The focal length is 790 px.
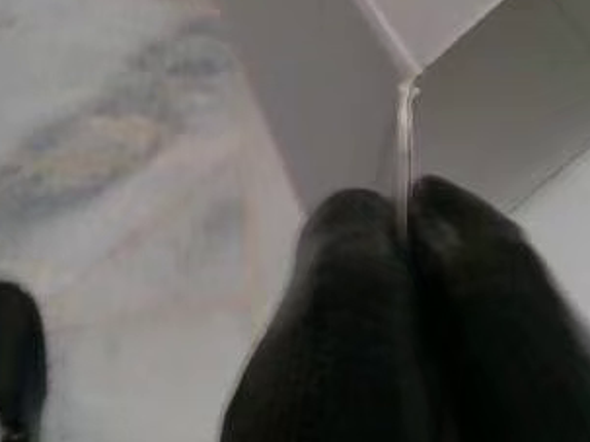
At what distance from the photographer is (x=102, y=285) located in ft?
2.235

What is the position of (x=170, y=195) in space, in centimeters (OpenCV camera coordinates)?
(-11.0, -2.3, 69.4)

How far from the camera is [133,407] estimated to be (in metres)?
0.688

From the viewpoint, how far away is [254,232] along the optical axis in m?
0.710

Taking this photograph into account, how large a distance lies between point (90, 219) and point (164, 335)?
11.9 cm

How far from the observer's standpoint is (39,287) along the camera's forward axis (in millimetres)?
671

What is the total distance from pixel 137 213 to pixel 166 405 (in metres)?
0.167

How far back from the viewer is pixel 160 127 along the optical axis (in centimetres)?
69.1

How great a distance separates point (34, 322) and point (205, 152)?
0.665 ft

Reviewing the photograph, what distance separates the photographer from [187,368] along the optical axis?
0.697 meters

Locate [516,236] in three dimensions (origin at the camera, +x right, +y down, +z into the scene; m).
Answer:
(0.021, 0.001, 0.078)

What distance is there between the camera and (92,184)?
67.9 centimetres

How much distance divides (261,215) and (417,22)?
612mm

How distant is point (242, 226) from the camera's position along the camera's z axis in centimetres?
70.8

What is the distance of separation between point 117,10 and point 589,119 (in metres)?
0.492

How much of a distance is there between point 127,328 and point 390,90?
0.614 metres

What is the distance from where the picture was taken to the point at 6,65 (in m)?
0.666

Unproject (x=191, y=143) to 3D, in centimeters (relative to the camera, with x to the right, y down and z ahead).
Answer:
(-9.2, -6.9, 69.7)
